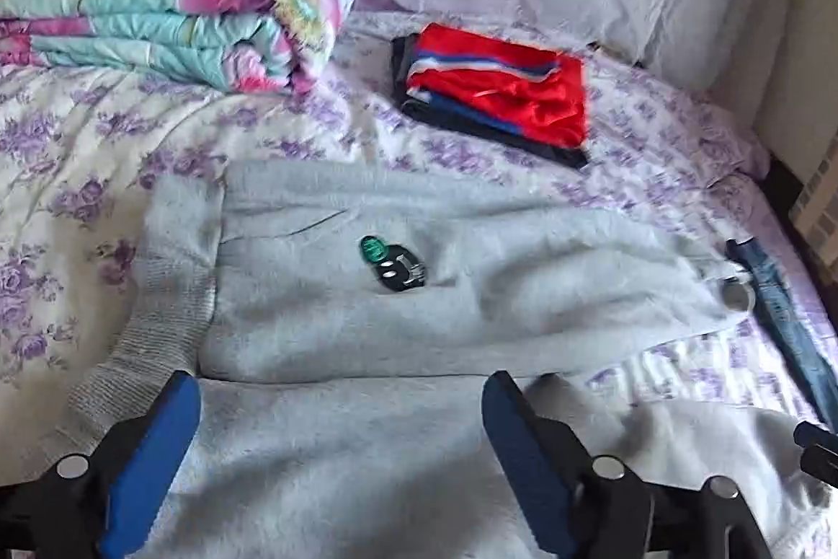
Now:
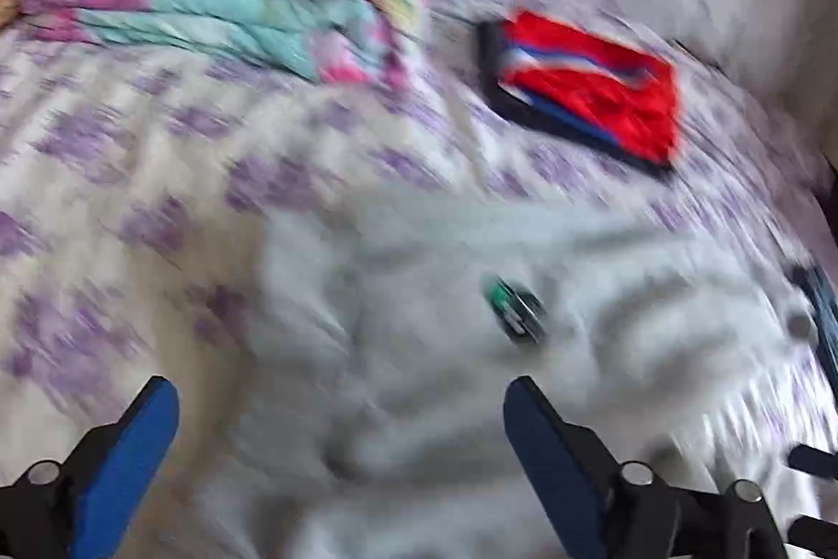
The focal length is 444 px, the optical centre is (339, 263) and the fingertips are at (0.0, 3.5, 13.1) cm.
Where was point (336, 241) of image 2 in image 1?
[210, 195]
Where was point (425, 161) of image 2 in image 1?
[318, 150]
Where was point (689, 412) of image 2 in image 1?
[592, 359]
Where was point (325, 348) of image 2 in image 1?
[197, 279]
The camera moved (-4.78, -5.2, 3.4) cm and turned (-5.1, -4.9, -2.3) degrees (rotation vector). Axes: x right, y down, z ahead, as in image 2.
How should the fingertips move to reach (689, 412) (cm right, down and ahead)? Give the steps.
Match in image 1: (592, 359)
Lens distortion: too large to triangulate
Depth: about 17.8 cm
Right of the camera: about 19.4 cm
Down from the camera: about 8.2 cm
From the fingertips = (right, down, depth) - fingertips = (19.4, 8.2, 17.8) - (0.0, 3.5, 13.1) = (19.4, 4.7, 4.7) cm
Between the fingers? no
